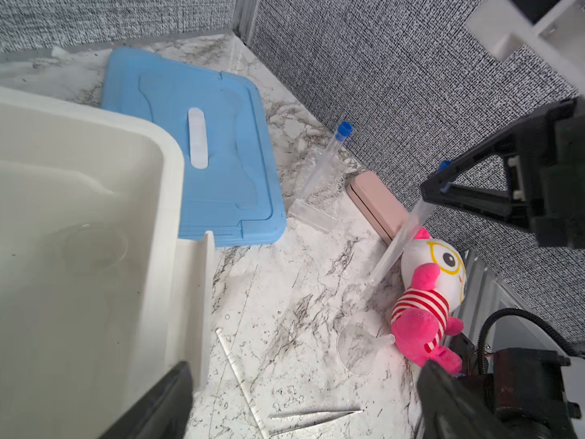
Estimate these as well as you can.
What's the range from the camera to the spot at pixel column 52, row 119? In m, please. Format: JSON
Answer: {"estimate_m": 0.177}
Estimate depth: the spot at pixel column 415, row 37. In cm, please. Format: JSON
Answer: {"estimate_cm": 46.5}
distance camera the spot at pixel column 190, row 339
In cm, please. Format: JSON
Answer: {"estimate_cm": 16.4}
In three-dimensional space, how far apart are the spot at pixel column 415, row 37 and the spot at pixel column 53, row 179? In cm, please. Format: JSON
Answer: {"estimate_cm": 54.6}
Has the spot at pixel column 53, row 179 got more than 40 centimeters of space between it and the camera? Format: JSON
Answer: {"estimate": false}
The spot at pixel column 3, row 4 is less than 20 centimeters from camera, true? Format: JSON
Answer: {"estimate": false}
